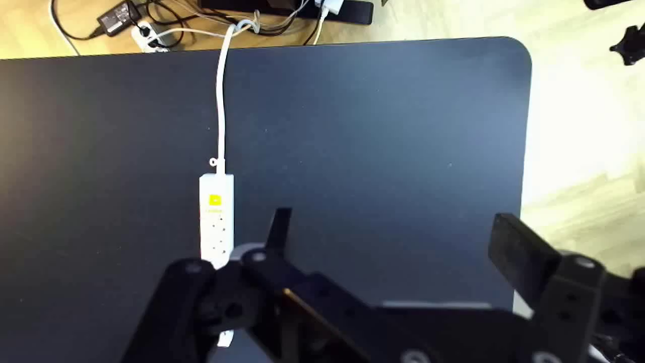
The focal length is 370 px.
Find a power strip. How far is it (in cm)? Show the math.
Position in the image: (215, 183)
Opposite edges: (200, 221), (233, 220)
Span in the image = √((233 − 200)² + (221 − 220)²) = 33 px
Physical span ≈ 6.0 cm
Distance = focal length × physical span ÷ span in the image = 370 × 6.0 ÷ 33 = 67.3 cm
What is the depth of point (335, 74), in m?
0.62
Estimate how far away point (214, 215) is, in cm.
66.6
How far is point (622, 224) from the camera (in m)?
1.47
